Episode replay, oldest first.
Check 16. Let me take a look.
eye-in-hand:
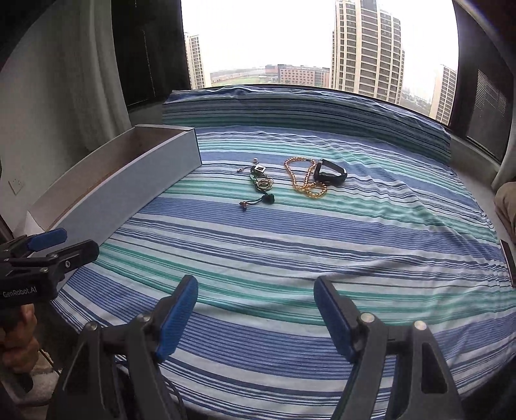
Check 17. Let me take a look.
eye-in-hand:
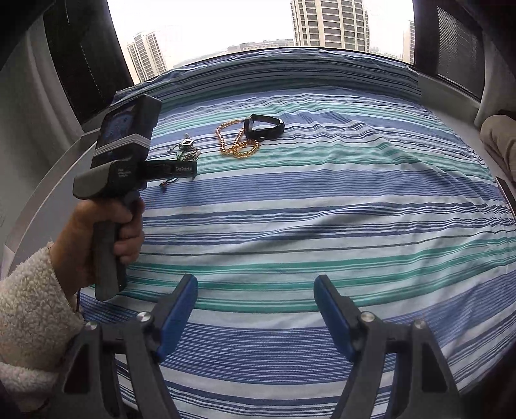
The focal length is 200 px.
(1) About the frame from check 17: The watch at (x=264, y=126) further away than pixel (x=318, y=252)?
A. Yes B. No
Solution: A. Yes
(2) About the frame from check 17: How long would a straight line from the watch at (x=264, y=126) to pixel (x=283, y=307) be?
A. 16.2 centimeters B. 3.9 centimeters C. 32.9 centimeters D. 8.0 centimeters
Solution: C. 32.9 centimeters
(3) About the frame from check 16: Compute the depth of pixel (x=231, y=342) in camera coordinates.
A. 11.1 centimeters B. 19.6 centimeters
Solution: B. 19.6 centimeters
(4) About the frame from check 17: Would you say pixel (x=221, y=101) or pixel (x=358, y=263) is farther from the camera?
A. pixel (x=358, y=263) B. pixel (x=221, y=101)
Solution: B. pixel (x=221, y=101)
